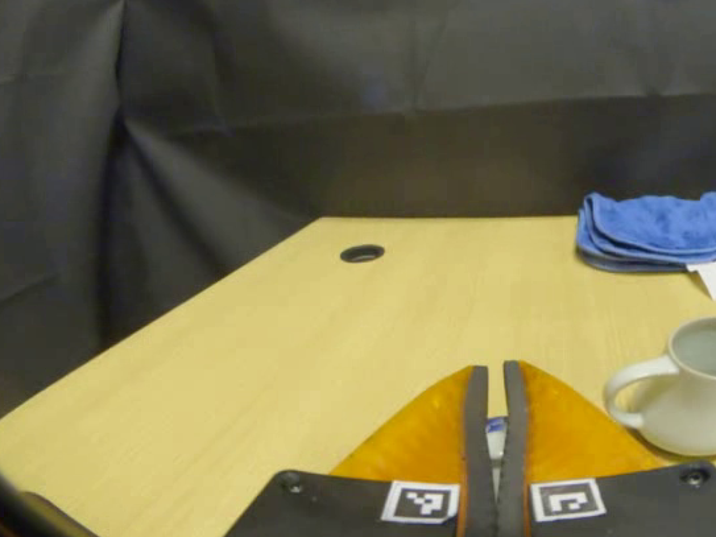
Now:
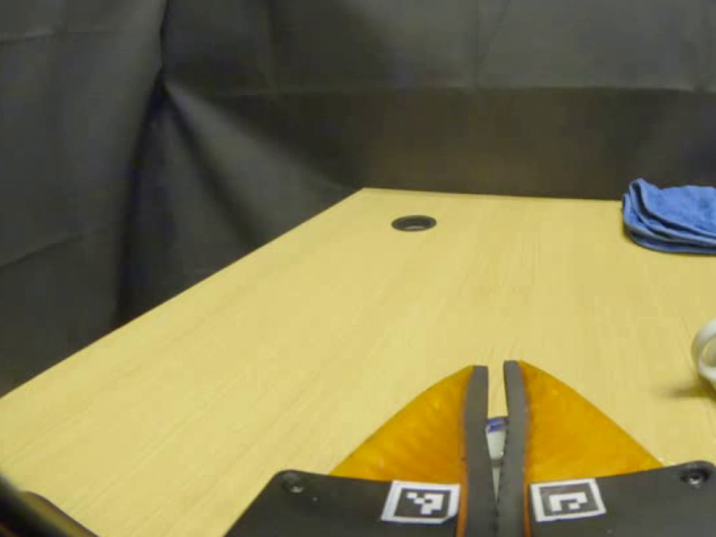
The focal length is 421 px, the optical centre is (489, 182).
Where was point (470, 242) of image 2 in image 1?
[419, 270]
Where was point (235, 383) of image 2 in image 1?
[178, 422]
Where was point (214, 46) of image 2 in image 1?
[166, 83]
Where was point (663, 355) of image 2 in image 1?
[596, 393]
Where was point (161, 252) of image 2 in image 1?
[136, 287]
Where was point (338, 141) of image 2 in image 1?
[290, 171]
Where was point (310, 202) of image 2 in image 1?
[270, 234]
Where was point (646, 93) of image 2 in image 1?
[595, 101]
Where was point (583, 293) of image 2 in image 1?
[521, 324]
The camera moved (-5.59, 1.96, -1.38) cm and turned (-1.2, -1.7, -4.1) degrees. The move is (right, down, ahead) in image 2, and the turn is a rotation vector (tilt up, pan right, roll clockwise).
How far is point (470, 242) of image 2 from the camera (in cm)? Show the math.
Same point in image 1: (419, 270)
Lens distortion: too large to triangulate
Estimated depth ≈ 49.0 cm
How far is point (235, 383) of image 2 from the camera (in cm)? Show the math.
Same point in image 1: (178, 422)
Lens distortion: too large to triangulate
Estimated depth ≈ 20.4 cm
